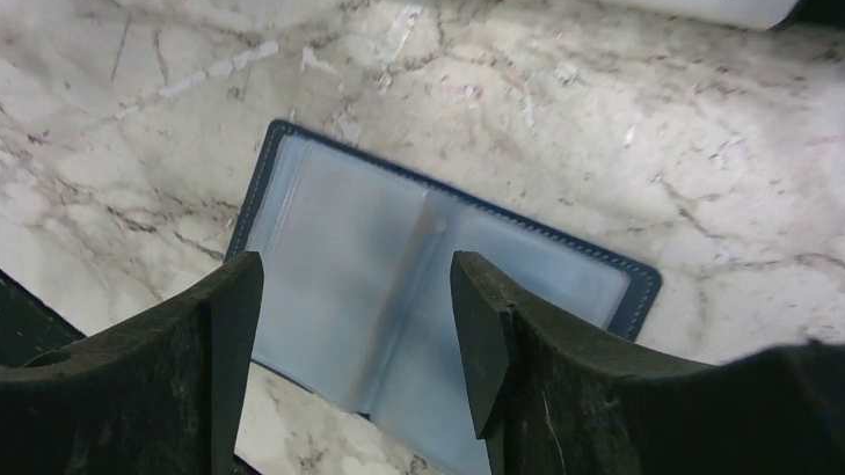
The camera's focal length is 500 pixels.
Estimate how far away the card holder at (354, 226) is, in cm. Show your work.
Physical size ≈ 10.1 cm
Edge pixels: (377, 424), (469, 195)
Size in pixels = √((469 - 377)² + (424 - 195)²) = 247 px
Distance = focal length · physical size / size in pixels = 500 · 10.1 / 247 = 20.4 cm
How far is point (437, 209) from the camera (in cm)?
19.1
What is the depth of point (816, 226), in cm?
16.1
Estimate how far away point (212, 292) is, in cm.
10.8
